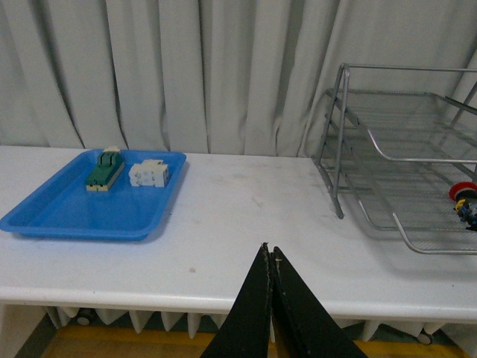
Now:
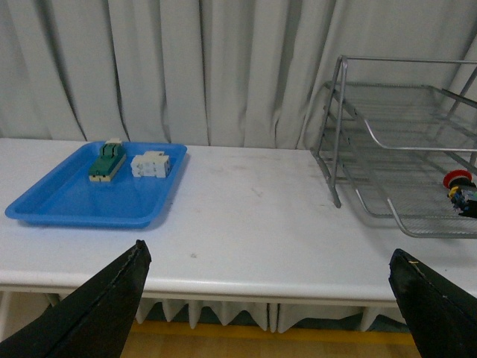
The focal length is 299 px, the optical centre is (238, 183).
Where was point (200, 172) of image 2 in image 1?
[199, 181]
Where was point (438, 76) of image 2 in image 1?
[441, 84]
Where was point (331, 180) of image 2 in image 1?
[333, 189]
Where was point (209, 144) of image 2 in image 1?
[209, 152]
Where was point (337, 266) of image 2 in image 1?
[340, 281]
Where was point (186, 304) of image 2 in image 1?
[185, 313]
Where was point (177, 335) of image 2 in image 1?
[175, 345]
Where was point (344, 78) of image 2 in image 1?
[347, 87]
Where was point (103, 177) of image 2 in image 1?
[101, 186]
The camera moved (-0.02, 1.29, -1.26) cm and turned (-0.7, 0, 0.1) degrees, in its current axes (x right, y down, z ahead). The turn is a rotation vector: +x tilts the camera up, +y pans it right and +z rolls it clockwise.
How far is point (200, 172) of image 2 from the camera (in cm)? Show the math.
Same point in image 1: (199, 181)
Lens distortion: small
Corrected for the turn = (199, 181) rotated by (0.7, 0, -0.1) degrees = (199, 177)
Shift in y = 177 - 172 = 5 px, too small to triangulate
Depth by eye ~ 68.3 cm
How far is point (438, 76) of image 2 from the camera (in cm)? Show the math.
Same point in image 1: (441, 84)
Lens distortion: small
Corrected for the turn = (441, 84) rotated by (0.7, 0, -0.1) degrees = (442, 80)
Shift in x = 442 - 438 = 4 px, too small to triangulate
Depth by eye ~ 63.4 cm
